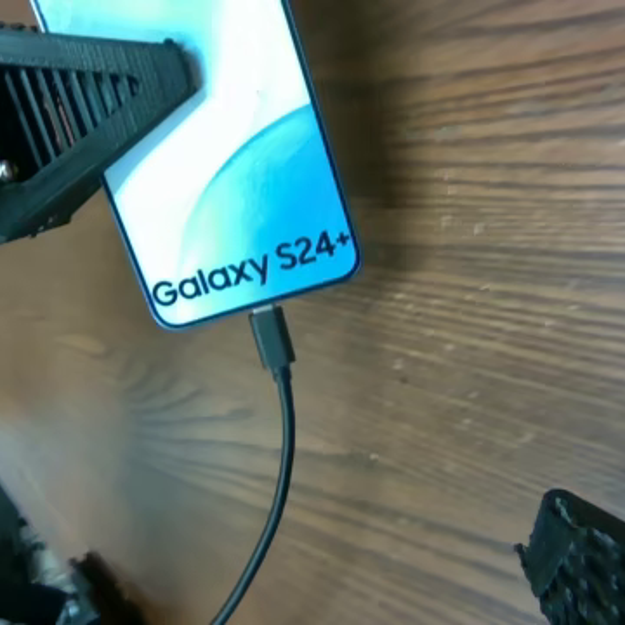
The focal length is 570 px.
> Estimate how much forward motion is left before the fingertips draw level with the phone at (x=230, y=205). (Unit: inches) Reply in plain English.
The along-axis distance from the fingertips to the phone at (x=230, y=205) works out to 4.3 inches.
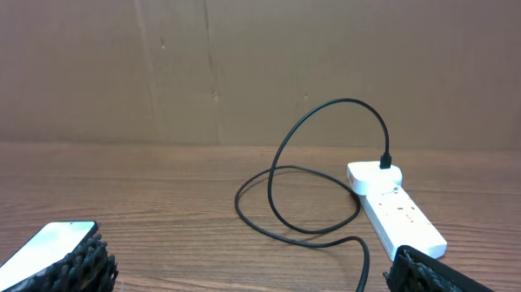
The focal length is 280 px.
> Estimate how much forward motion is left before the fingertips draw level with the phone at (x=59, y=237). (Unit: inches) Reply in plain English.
The along-axis distance from the fingertips to the phone at (x=59, y=237) works out to 8.6 inches.
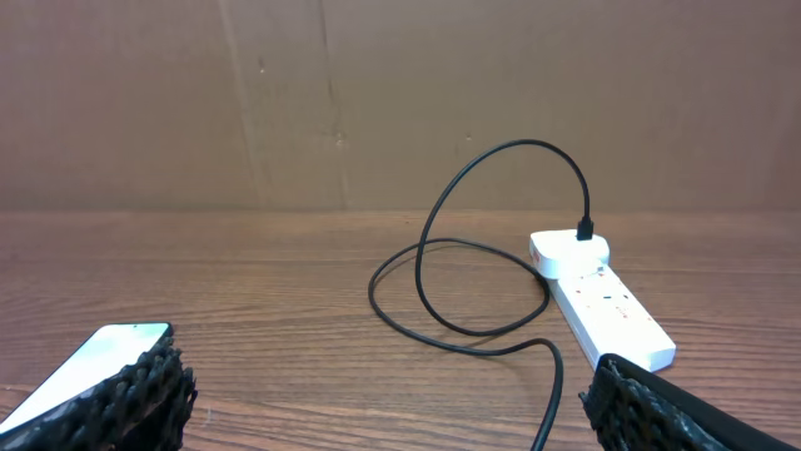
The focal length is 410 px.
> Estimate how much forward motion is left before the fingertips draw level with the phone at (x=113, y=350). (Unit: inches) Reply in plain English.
The along-axis distance from the fingertips to the phone at (x=113, y=350) works out to 8.5 inches.
